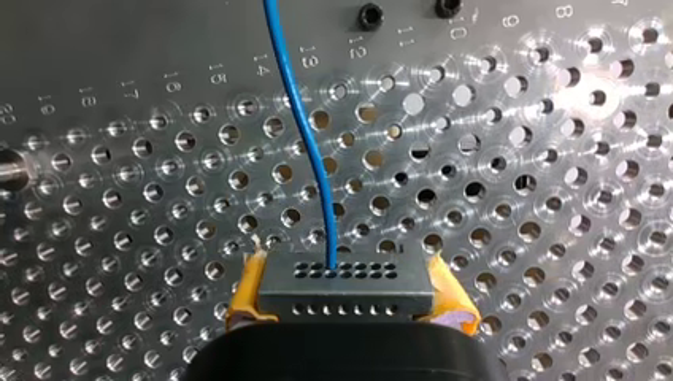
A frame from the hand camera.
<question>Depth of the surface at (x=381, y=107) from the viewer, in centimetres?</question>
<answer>19.8 cm</answer>
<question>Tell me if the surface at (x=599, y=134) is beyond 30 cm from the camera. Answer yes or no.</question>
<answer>no</answer>
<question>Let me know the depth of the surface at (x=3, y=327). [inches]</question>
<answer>9.4 in</answer>
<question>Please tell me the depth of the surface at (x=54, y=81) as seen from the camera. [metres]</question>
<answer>0.210 m</answer>
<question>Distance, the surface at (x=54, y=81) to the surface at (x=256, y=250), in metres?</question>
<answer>0.115 m</answer>
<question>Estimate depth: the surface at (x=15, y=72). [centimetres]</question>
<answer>21.1 cm</answer>
